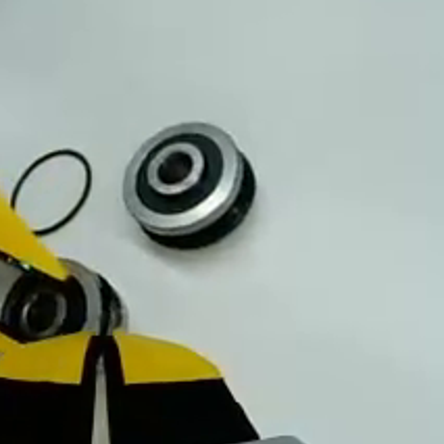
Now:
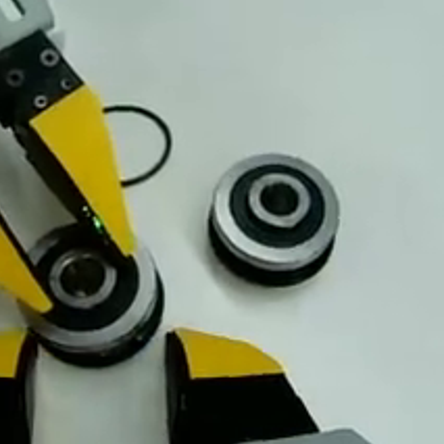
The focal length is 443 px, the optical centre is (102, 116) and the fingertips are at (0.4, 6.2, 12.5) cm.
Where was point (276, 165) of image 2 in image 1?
[162, 142]
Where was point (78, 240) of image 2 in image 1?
[29, 286]
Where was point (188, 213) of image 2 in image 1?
[122, 218]
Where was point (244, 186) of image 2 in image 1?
[144, 174]
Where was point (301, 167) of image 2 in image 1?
[185, 130]
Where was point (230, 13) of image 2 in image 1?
[101, 27]
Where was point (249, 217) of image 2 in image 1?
[157, 198]
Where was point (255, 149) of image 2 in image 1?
[143, 139]
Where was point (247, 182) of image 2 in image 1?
[145, 170]
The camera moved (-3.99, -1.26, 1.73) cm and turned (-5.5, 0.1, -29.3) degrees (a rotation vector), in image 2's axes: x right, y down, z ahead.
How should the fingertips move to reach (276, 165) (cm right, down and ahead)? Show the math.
Same point in image 1: (162, 142)
Lens distortion: too large to triangulate
Depth by eye ≈ 14.3 cm
Right of the camera ≈ 5.9 cm
Down from the camera ≈ 1.7 cm
From the fingertips = (right, down, depth) - fingertips = (5.9, 1.7, 14.3) - (0.4, 6.2, 12.5) = (5.5, -4.5, 1.8) cm
Would closing now pinch that exact spot? no
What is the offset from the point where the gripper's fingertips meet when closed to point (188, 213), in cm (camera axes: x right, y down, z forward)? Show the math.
Same point in image 1: (122, 218)
Lens distortion: small
Without the rotation = (122, 218) rotated by (5.5, -0.1, 29.3) degrees = (80, 172)
Disparity in x = 80 - 188 = -108 px
Pixels from centre = 80 - 102 = -22 px
Depth = (focal length · move right - pixels from centre · move ahead) / disparity = (443 · (-3.99) - (-22) · 1.73) / (-108) = (-1767.57 - (-38.06)) / (-108) = -1729.51 / (-108) = 16.0 cm
Right of the camera = (x - centre x) · depth / focal length = (188 - 102) · 16.0 / 443 = 3.1 cm
Down from the camera = (y - centre y) · depth / focal length = (213 - 116) · 16.0 / 443 = 3.5 cm
From the fingertips = (right, down, depth) - fingertips = (3.1, 3.5, 16.0) - (0.4, 6.2, 12.5) = (2.7, -2.7, 3.5) cm
Would closing now pinch that exact spot? no
